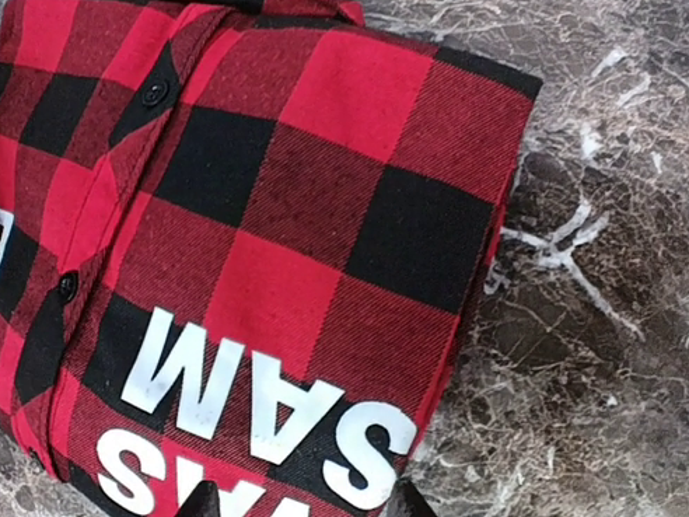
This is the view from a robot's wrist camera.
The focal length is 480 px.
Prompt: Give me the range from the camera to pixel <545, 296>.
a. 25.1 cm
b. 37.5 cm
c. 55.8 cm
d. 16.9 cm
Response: d. 16.9 cm

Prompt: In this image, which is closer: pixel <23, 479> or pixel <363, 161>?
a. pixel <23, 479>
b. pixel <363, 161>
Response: b. pixel <363, 161>

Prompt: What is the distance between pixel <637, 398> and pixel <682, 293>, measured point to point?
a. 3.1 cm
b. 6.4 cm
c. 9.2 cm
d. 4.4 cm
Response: d. 4.4 cm

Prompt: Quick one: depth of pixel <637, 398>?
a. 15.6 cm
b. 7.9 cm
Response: a. 15.6 cm

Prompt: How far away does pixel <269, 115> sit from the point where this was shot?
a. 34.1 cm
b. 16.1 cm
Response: b. 16.1 cm

